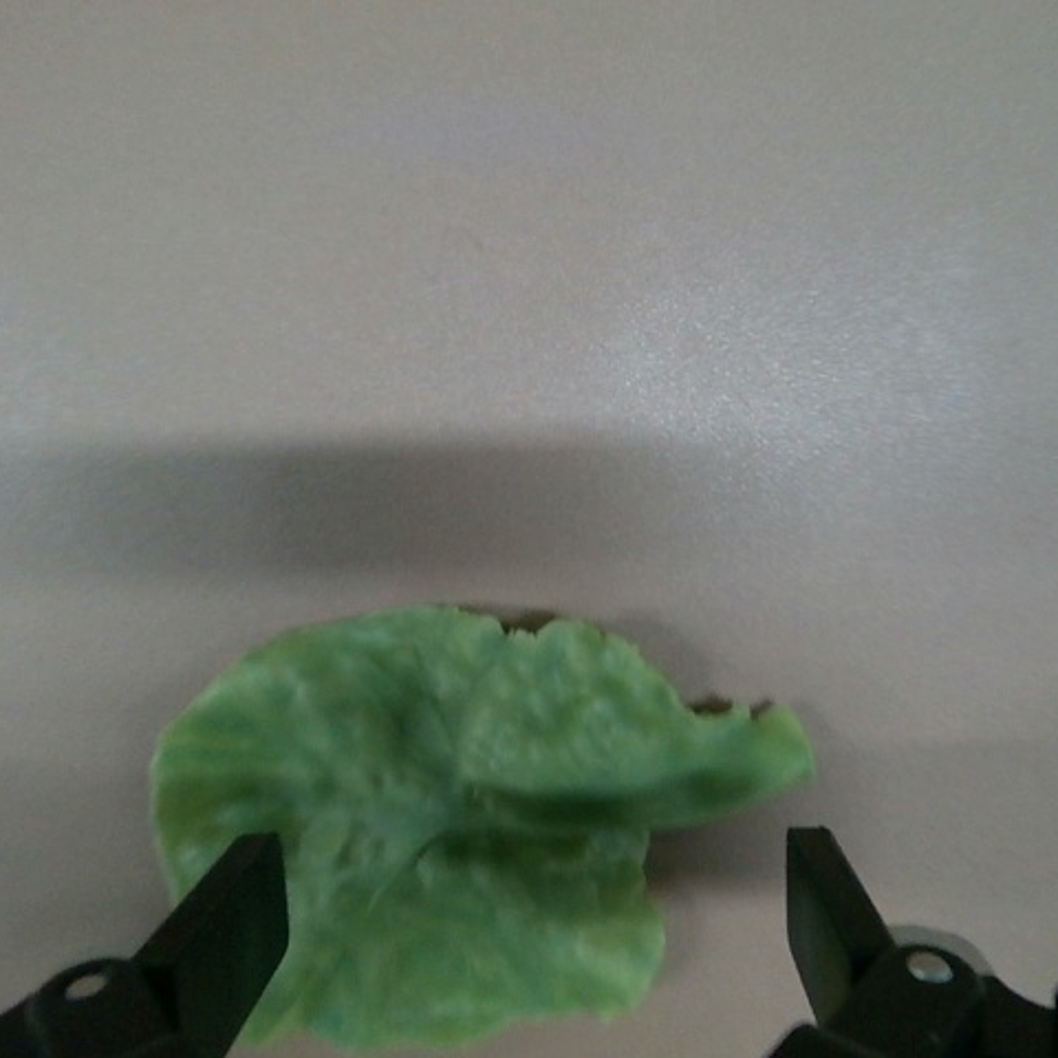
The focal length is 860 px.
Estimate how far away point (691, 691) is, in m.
0.18
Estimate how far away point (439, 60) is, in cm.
17.2
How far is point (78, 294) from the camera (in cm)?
17.6
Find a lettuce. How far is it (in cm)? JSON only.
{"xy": [463, 781], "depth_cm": 16.6}
